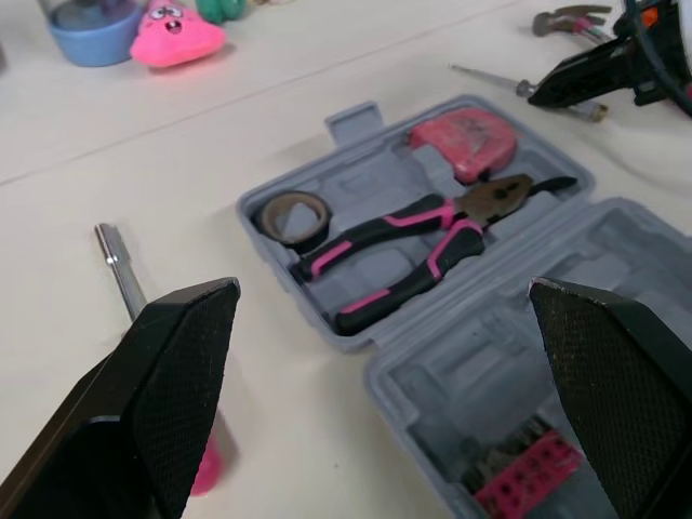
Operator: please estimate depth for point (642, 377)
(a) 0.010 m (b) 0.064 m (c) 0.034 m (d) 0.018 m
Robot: b
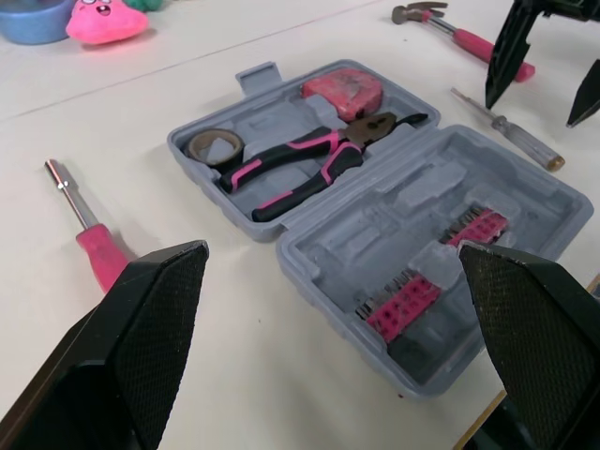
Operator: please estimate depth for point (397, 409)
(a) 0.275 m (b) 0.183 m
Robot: b
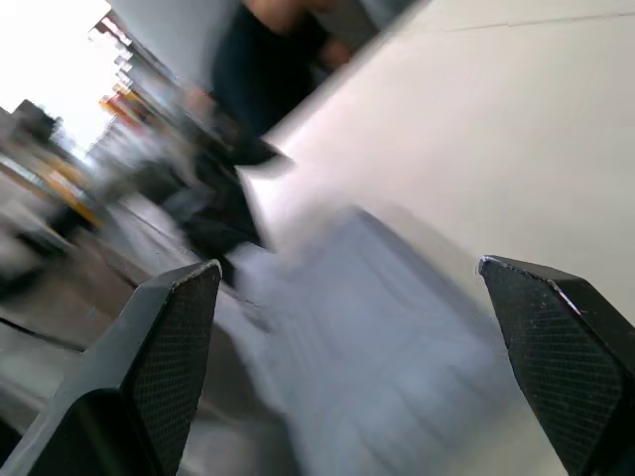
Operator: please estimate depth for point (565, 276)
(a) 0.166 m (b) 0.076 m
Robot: b
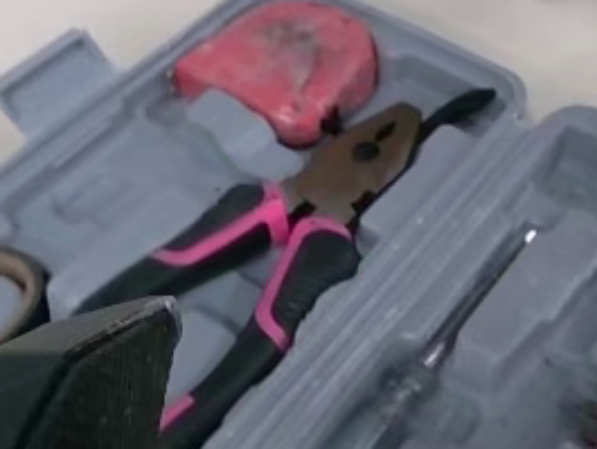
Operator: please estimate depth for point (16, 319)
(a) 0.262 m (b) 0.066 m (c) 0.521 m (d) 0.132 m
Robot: a
